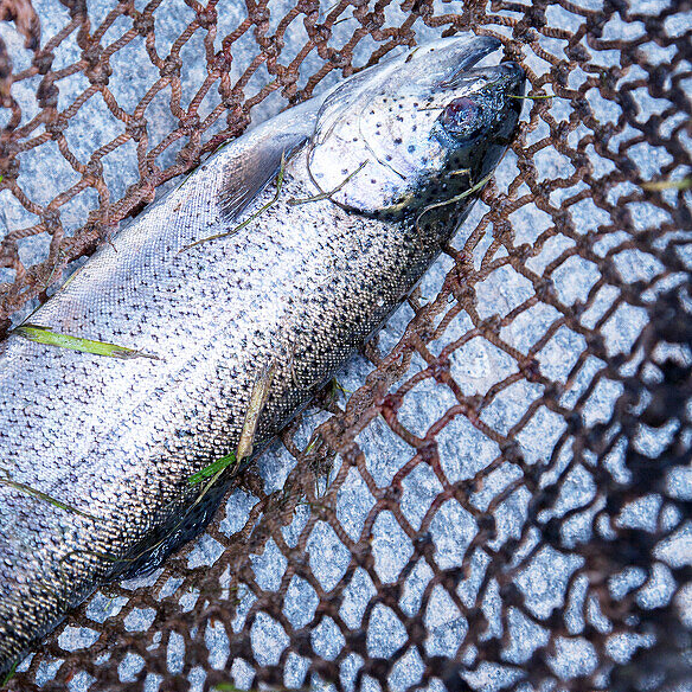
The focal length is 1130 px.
is the point at (174, 581) behind the point at (11, 429) depth-wise
Write 1 for yes and 0 for no.
1
Report the depth value at the plant debris near (78, 343). Answer in inches.
22.0
Distance of the point at (236, 687) from the lens in inches?
23.1
Based on this photo, what's the distance between the plant debris near (78, 343) and the point at (384, 230) in inches?
6.6
